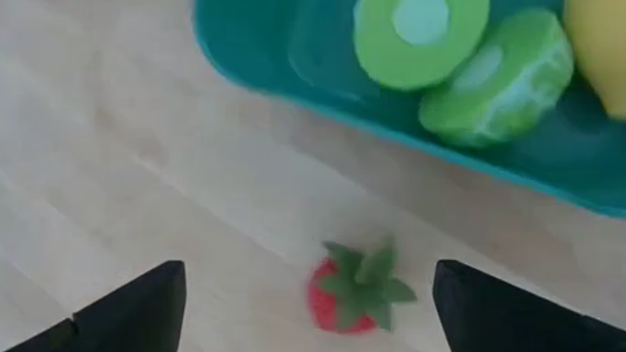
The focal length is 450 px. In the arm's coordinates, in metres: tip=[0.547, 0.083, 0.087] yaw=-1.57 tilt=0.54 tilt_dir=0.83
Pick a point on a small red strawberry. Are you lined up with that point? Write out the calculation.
Small red strawberry: at (354, 290)
Where the gripper would land: (366, 260)
Error right in the image ≈ -0.003 m
Error up in the image ≈ -0.010 m
Image right, in the arm's axes = (cos(yaw), sin(yaw)) = (cos(-1.57), sin(-1.57)) = (0.001, -1.000)
Image up, in the arm's axes = (-sin(yaw), cos(yaw)) = (1.000, 0.001)
Move = error right × image right + error up × image up = -0.003 × (0.001, -1.000) + (-0.010) × (1.000, 0.001) = (-0.010, 0.003) m
New position = tip + move = (0.547, 0.083) + (-0.010, 0.003) = (0.537, 0.086) m
Length of the move = √((-0.010)² + 0.003²) = 0.010 m
Lined up (within 0.02 m)? 0.010 < 0.02, so yes
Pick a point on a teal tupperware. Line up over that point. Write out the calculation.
Teal tupperware: at (622, 168)
Where the gripper would land: (366, 260)
Error right in the image ≈ 0.081 m
Error up in the image ≈ 0.032 m
Image right, in the arm's axes = (cos(yaw), sin(yaw)) = (cos(-1.57), sin(-1.57)) = (0.001, -1.000)
Image up, in the arm's axes = (-sin(yaw), cos(yaw)) = (1.000, 0.001)
Move = error right × image right + error up × image up = 0.081 × (0.001, -1.000) + 0.032 × (1.000, 0.001) = (0.032, -0.081) m
New position = tip + move = (0.547, 0.083) + (0.032, -0.081) = (0.579, 0.002) m
Length of the move = √(0.032² + (-0.081)²) = 0.087 m
Lined up to begin with (within 0.02 m)? 0.087 ≥ 0.02, so no
